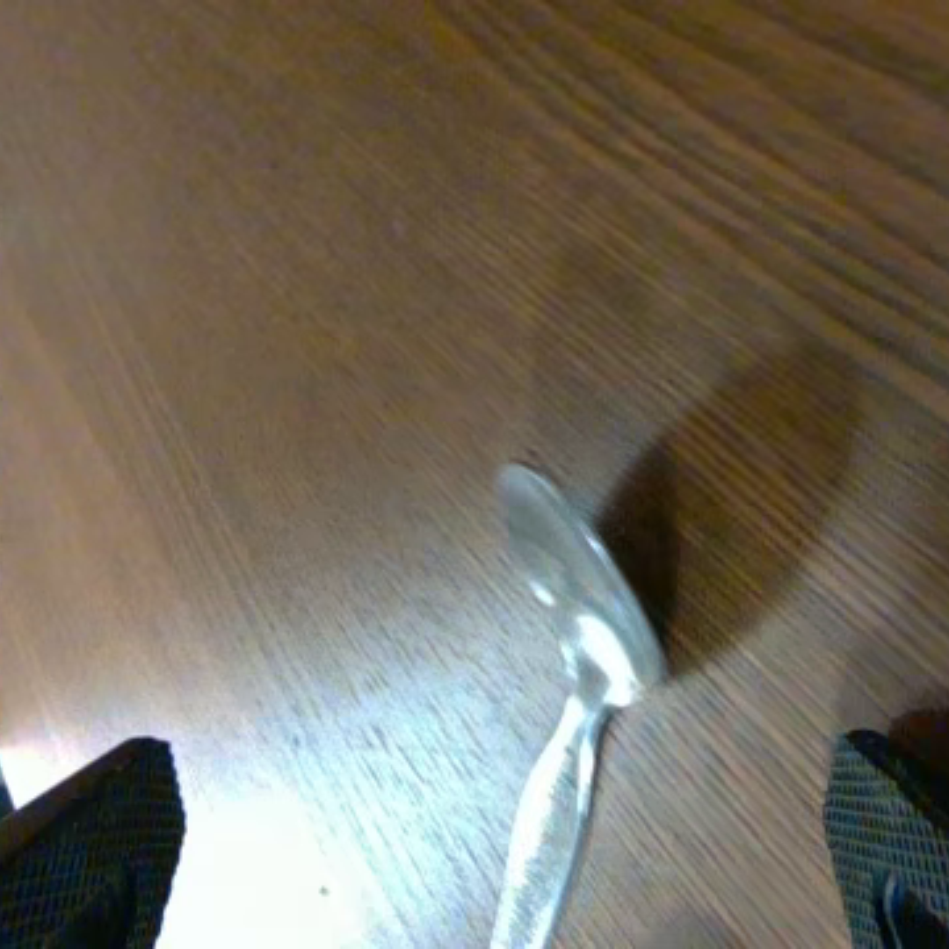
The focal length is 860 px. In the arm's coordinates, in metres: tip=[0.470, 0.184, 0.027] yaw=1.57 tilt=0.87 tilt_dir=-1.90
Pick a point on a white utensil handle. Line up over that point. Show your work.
White utensil handle: at (552, 815)
Going straight down, the gripper lands at: (683, 693)
Gap right in the picture ≈ -0.026 m
Gap up in the picture ≈ -0.032 m
Picture right, in the arm's axes = (cos(yaw), sin(yaw)) = (cos(1.57), sin(1.57)) = (0.001, 1.000)
Picture up, in the arm's axes = (-sin(yaw), cos(yaw)) = (-1.000, 0.001)
Move = gap right × picture right + gap up × picture up = -0.026 × (0.001, 1.000) + (-0.032) × (-1.000, 0.001) = (0.032, -0.026) m
Target = tip + move = (0.470, 0.184) + (0.032, -0.026) = (0.502, 0.158) m
Length of the move = √(0.032² + (-0.026)²) = 0.041 m
Lined up before moving (within 0.02 m)? 0.041 ≥ 0.02, so no
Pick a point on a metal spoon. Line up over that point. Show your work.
Metal spoon: at (610, 649)
Going straight down, the gripper lands at: (683, 693)
Gap right in the picture ≈ -0.012 m
Gap up in the picture ≈ 0.003 m
Picture right, in the arm's axes = (cos(yaw), sin(yaw)) = (cos(1.57), sin(1.57)) = (0.001, 1.000)
Picture up, in the arm's axes = (-sin(yaw), cos(yaw)) = (-1.000, 0.001)
Move = gap right × picture right + gap up × picture up = -0.012 × (0.001, 1.000) + 0.003 × (-1.000, 0.001) = (-0.003, -0.012) m
Target = tip + move = (0.470, 0.184) + (-0.003, -0.012) = (0.467, 0.172) m
Length of the move = √((-0.003)² + (-0.012)²) = 0.012 m
Lined up before moving (within 0.02 m)? 0.012 < 0.02, so yes
